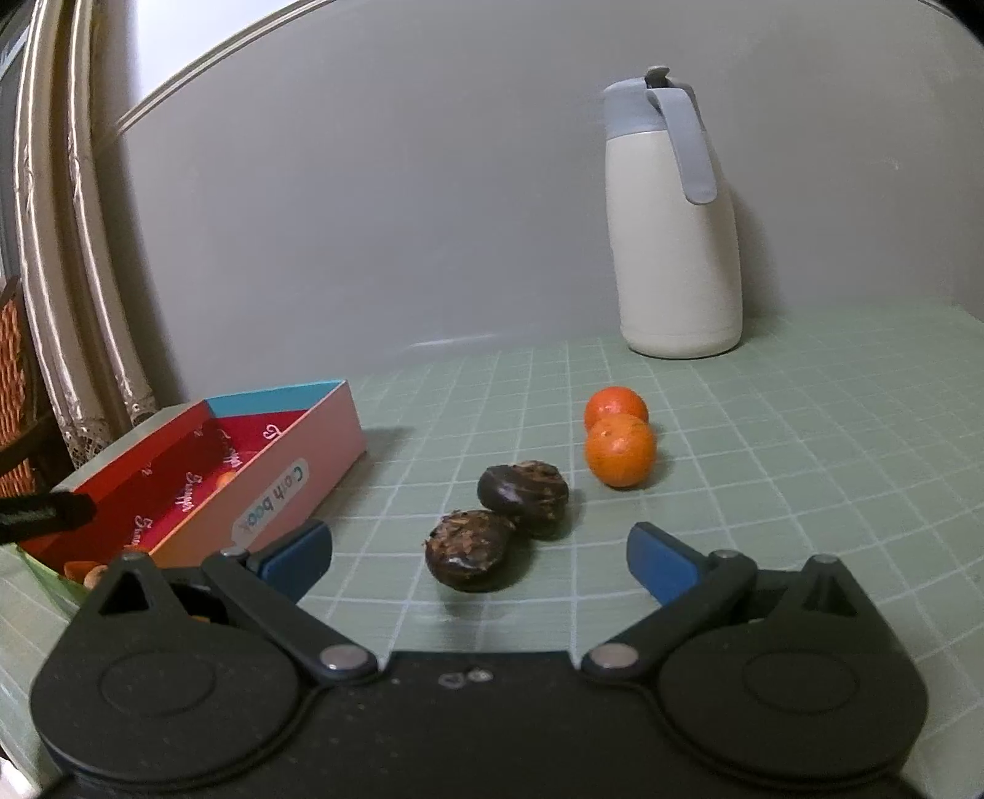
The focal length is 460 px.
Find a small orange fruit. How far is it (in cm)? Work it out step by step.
Position in the image: (620, 447)
Edge pixels: (620, 413), (620, 487)
Size in pixels = 487 - 413 = 74 px
Real size ~ 4.0 cm
Distance = focal length * real size / size in pixels = 460 * 4.0 / 74 = 24.9 cm
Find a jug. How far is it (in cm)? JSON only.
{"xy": [671, 214], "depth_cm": 34.8}
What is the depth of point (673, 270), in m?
0.37
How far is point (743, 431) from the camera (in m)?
0.27
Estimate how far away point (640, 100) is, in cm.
32.0
